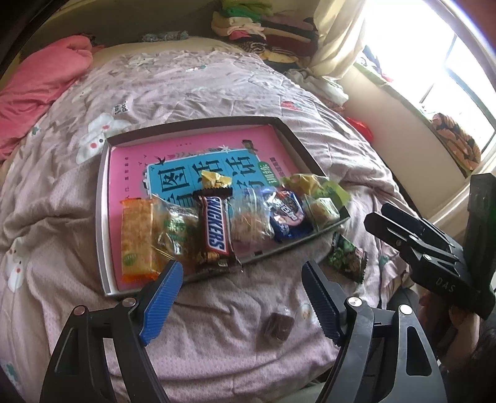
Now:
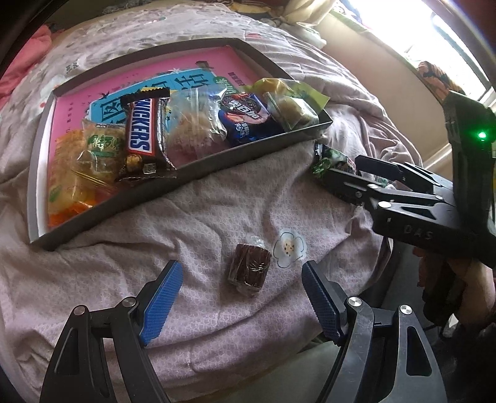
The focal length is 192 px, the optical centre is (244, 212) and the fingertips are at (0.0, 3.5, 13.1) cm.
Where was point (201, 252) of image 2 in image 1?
[247, 316]
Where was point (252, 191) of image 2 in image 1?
[284, 273]
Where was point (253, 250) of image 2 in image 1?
[284, 318]
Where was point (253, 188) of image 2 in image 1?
[285, 271]
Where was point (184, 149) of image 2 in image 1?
[242, 243]
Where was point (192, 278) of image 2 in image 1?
[239, 332]
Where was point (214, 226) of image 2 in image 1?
[257, 299]
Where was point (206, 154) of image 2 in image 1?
[258, 249]
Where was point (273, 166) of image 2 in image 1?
[301, 255]
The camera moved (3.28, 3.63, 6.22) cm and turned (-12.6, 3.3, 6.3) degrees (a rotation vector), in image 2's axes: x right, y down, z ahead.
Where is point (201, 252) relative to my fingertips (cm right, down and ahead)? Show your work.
Same point in image 1: (247, 316)
Lens distortion: too large to triangulate
Estimated depth ~ 13.4 cm
Right of the camera = (x - centre x) * depth / focal length = (201 - 244) * 13.4 / 192 = -3.0 cm
Down from the camera = (y - centre y) * depth / focal length = (252 - 212) * 13.4 / 192 = 2.8 cm
From the fingertips = (right, down, depth) - fingertips = (-3.0, 2.8, 13.4) - (0.0, 3.5, 13.1) = (-3.0, -0.7, 0.3) cm
Is that point where the fingertips would close? maybe
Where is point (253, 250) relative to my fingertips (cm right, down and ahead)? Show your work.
Same point in image 1: (284, 318)
Lens distortion: too large to triangulate
Estimated depth ~ 12.9 cm
Right of the camera = (x - centre x) * depth / focal length = (253 - 244) * 12.9 / 192 = 0.6 cm
Down from the camera = (y - centre y) * depth / focal length = (250 - 212) * 12.9 / 192 = 2.6 cm
From the fingertips = (right, down, depth) - fingertips = (0.6, 2.6, 12.9) - (0.0, 3.5, 13.1) = (0.6, -0.9, -0.2) cm
Is that point where the fingertips would close? yes
